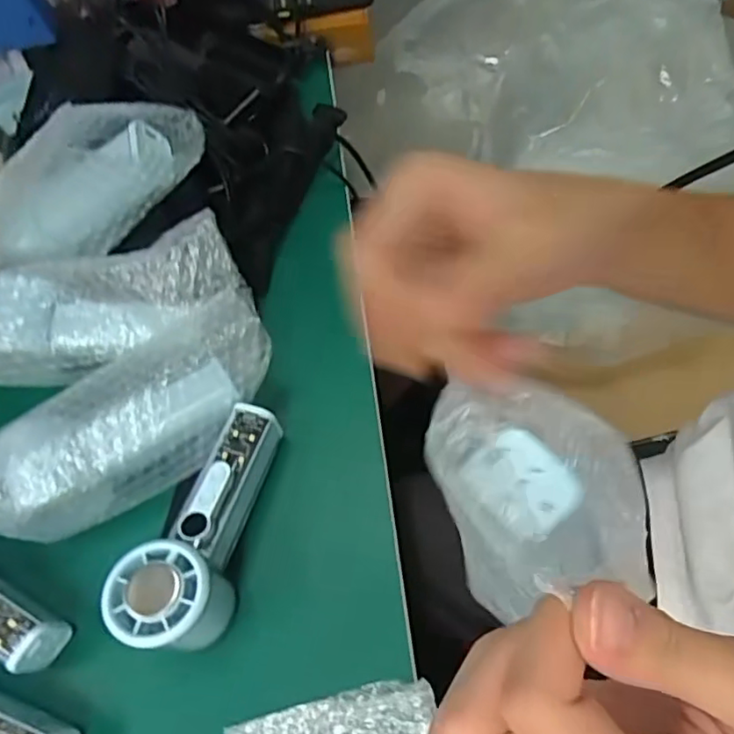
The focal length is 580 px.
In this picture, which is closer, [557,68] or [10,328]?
[10,328]

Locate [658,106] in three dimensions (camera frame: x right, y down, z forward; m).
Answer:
(0.315, -0.277, 0.624)

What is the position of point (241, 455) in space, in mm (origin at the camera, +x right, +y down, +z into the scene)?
(-80, 59, 386)

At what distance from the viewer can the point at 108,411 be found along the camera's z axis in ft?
1.220

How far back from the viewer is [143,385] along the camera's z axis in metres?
0.378

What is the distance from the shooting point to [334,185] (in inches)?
20.12

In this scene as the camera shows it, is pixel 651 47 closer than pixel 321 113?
No

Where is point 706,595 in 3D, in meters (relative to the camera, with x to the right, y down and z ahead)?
(0.226, 0.153, 0.354)

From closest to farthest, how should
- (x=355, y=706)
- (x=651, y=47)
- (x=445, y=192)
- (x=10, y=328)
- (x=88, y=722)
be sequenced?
1. (x=445, y=192)
2. (x=355, y=706)
3. (x=88, y=722)
4. (x=10, y=328)
5. (x=651, y=47)

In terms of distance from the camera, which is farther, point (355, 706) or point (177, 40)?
point (177, 40)

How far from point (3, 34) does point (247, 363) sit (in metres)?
0.372

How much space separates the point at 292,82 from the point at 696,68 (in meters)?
0.426

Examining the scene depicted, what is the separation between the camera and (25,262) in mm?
432

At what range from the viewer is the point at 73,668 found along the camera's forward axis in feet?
1.258

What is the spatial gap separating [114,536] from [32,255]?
19.8 cm

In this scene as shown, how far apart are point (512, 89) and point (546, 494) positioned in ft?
1.914

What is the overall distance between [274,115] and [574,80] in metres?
0.331

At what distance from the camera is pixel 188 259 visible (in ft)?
1.344

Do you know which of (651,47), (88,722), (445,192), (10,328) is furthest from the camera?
(651,47)

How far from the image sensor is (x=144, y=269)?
0.410 m

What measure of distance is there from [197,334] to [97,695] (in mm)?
241

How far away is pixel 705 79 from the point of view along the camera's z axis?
2.044 ft

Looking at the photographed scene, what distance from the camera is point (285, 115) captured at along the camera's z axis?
1.731 ft
